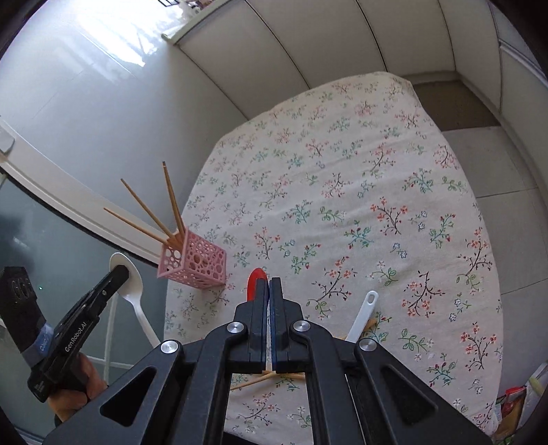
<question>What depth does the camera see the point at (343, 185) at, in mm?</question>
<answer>Close to 333 millimetres.</answer>
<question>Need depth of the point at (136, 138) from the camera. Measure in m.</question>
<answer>It's about 0.550 metres away.</answer>
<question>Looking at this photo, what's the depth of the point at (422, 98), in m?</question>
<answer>Its depth is about 0.688 metres.</answer>
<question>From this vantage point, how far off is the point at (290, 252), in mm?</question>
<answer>It's about 326 millimetres away.</answer>
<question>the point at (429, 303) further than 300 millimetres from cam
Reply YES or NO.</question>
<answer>NO</answer>
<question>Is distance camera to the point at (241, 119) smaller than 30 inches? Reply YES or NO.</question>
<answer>NO</answer>
